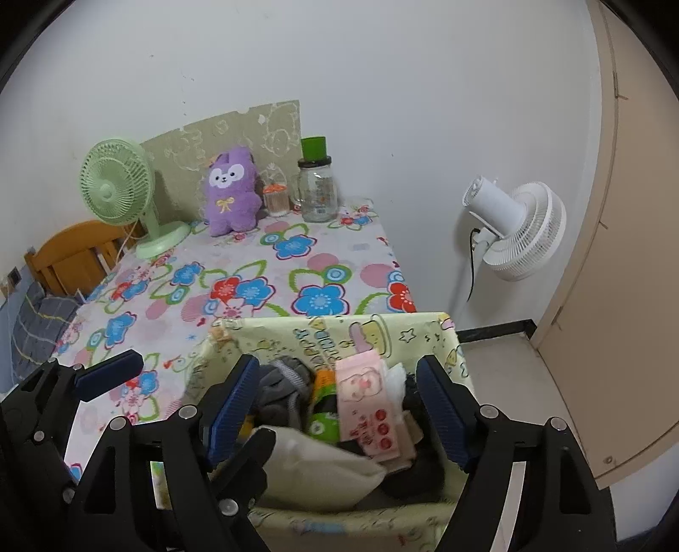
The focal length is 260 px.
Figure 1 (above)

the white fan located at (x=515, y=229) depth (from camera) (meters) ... 0.519
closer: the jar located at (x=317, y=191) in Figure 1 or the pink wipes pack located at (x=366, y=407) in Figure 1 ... pink wipes pack
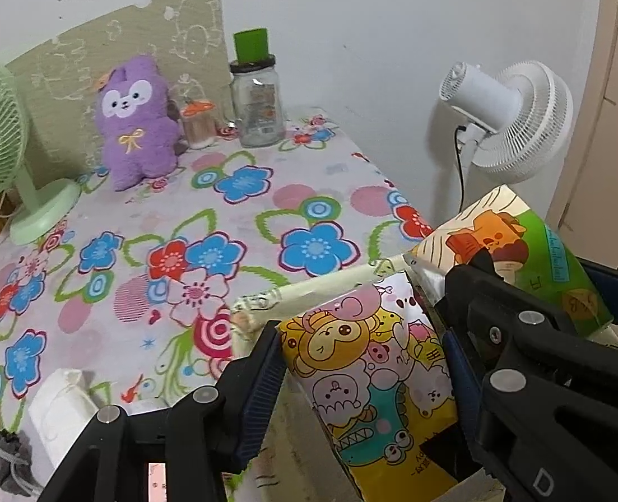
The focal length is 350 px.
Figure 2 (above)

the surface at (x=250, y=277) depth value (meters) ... 0.334
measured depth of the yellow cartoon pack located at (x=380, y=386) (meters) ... 0.091
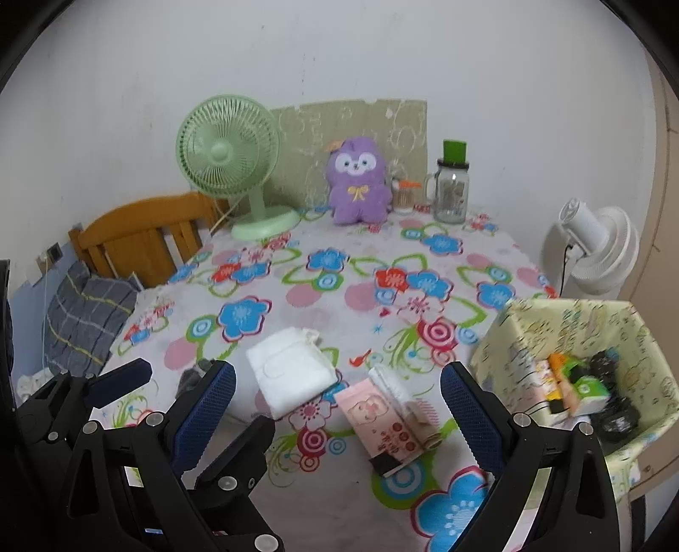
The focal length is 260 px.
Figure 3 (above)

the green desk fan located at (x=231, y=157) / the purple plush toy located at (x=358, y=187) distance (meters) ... 0.268
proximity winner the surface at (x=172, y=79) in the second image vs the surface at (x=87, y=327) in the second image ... surface at (x=87, y=327) in the second image
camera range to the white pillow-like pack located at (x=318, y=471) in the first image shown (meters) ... 0.123
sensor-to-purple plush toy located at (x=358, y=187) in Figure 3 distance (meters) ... 0.524
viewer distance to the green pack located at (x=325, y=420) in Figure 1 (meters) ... 0.177
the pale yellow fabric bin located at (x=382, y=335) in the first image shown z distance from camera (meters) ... 0.203
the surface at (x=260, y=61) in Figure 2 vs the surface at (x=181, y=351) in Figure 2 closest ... surface at (x=181, y=351) in Figure 2
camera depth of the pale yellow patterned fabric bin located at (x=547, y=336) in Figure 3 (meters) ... 0.184
